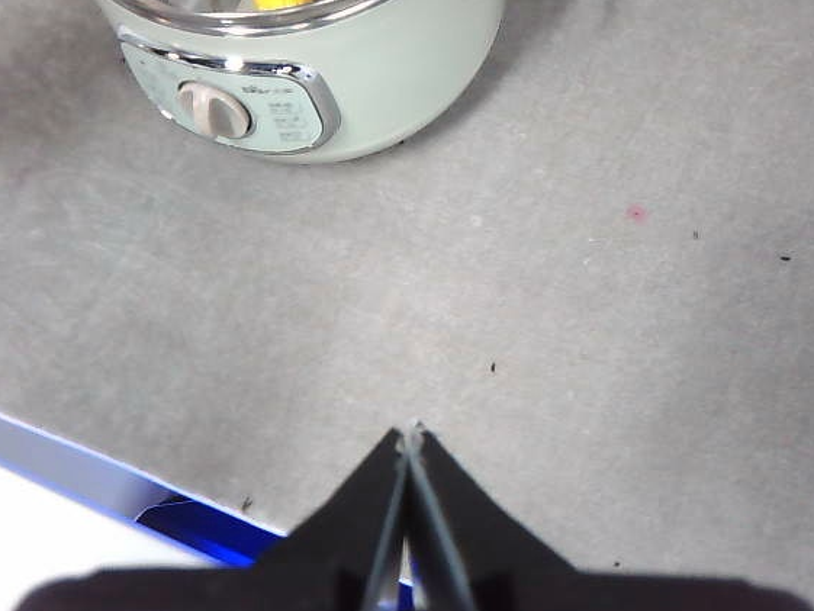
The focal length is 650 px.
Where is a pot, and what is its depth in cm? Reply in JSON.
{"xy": [303, 73], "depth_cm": 32.9}
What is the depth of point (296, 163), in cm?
43.8
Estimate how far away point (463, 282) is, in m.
0.406
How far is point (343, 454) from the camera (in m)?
0.381
